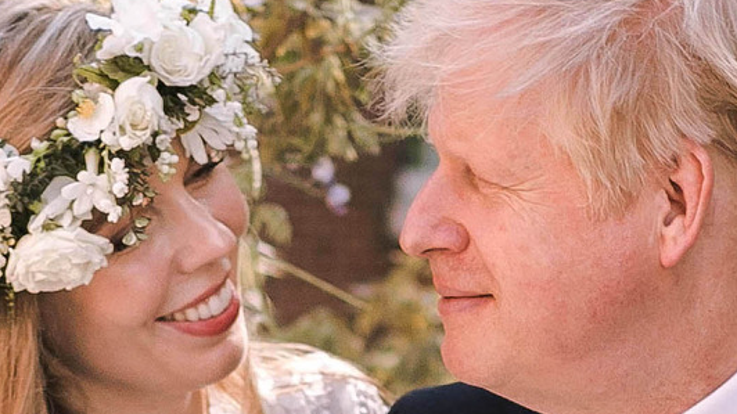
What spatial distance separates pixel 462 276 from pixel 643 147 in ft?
1.16

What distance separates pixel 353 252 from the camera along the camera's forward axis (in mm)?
9006

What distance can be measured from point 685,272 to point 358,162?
263 inches

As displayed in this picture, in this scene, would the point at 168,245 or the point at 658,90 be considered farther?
the point at 168,245

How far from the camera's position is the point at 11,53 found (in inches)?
102

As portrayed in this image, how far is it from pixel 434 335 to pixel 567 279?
254 centimetres

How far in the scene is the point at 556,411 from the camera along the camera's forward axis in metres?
2.20

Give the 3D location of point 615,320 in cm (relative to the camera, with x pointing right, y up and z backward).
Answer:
(39, -18, -206)

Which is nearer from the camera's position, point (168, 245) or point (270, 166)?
point (168, 245)

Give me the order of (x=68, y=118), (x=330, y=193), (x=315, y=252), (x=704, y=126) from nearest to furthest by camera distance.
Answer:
(x=704, y=126), (x=68, y=118), (x=330, y=193), (x=315, y=252)

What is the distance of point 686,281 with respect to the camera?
206 cm

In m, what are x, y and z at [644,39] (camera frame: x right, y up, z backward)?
(0.42, 0.26, -2.03)

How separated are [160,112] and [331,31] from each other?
1009 millimetres

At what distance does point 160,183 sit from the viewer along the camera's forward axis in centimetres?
258

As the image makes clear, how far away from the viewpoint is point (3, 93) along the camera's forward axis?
2.55 m

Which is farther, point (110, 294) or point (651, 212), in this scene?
point (110, 294)

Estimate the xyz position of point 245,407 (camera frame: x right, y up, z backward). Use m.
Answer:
(-0.28, -0.45, -2.97)

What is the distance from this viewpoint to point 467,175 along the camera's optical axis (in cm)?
215

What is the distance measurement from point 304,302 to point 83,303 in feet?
19.6

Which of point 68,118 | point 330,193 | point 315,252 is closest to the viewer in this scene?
point 68,118

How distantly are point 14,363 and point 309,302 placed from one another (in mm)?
5963

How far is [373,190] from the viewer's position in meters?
9.06

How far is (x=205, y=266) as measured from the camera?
264 centimetres
